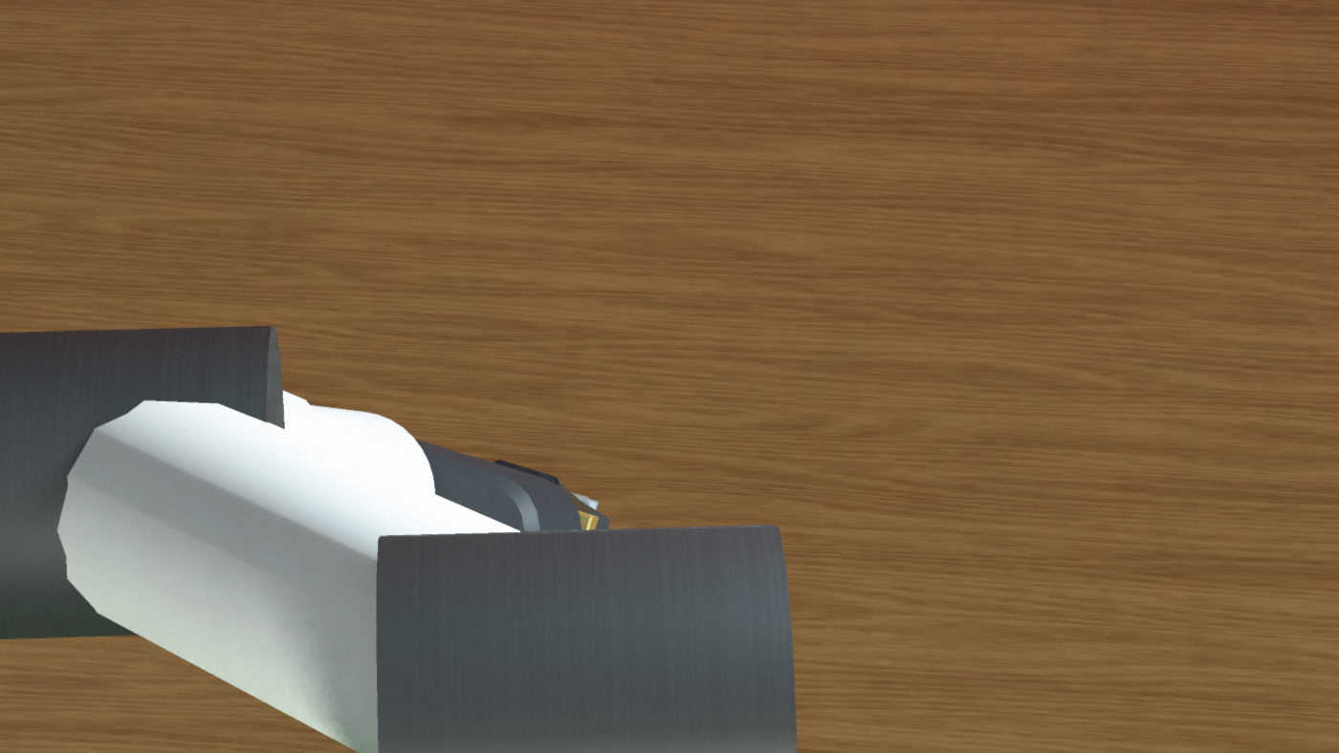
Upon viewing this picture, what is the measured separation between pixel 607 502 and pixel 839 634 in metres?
0.174

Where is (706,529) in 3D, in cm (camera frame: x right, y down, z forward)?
(0.6, 2.7, 61.1)

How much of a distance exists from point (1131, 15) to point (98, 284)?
75.4 centimetres

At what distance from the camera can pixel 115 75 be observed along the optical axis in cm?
242.9

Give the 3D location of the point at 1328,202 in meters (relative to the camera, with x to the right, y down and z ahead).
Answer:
(0.447, -0.119, 2.376)

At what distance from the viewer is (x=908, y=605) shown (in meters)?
2.152

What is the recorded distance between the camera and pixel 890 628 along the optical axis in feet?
7.023

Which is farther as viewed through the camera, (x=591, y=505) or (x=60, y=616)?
(x=591, y=505)

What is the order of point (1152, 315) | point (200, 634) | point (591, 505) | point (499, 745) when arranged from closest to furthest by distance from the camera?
point (499, 745)
point (200, 634)
point (591, 505)
point (1152, 315)

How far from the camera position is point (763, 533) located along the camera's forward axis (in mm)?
609

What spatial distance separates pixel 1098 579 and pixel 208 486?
154.3 cm

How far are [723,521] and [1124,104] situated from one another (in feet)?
1.524

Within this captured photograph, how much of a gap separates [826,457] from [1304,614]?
1.031 feet

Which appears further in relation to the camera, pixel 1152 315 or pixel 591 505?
pixel 1152 315

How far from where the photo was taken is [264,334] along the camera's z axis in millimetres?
720

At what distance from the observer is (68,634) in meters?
0.721

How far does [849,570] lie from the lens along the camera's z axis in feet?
7.113

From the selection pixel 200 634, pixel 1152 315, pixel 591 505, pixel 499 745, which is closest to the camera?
pixel 499 745

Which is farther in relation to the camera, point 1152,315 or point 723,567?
point 1152,315

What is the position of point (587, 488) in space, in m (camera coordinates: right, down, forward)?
(-0.052, 0.071, 2.205)

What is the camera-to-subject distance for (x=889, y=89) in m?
2.436

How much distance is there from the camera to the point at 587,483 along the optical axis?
7.243 ft
